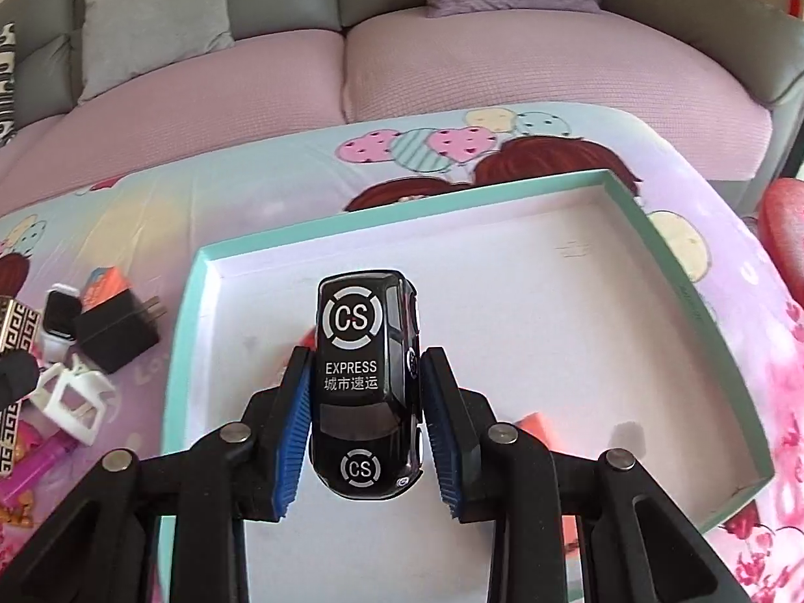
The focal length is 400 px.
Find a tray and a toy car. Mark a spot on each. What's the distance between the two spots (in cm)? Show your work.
Tray: at (187, 316), depth ≈ 22.2 cm
Toy car: at (364, 379), depth ≈ 10.2 cm
Gap across the image ≈ 10.6 cm
Depth gap = 22.2 − 10.2 = 12.0 cm
Straight-line distance = √(gap across the image² + depth gap²) = √(10.6² + 12.0²) = 16.0 cm
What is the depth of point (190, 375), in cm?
20.7
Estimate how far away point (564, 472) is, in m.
0.066
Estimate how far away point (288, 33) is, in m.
0.804
